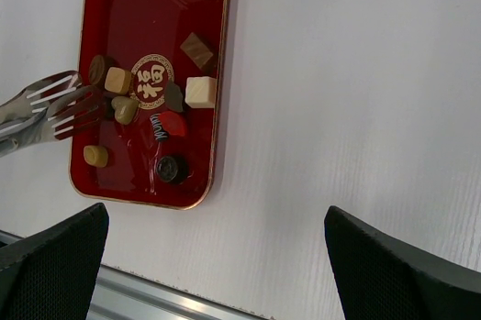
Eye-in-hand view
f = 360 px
### Let's figure out how wide the chocolate seen at column 200, row 91 is. I need it in m.
~0.028 m.

### Could you estimate how far the chocolate seen at column 200, row 91 is from the camera? I need it in m.
~0.316 m.

### camera to the red tray seen at column 157, row 8 distance pls
I need it in m.
~0.359 m.

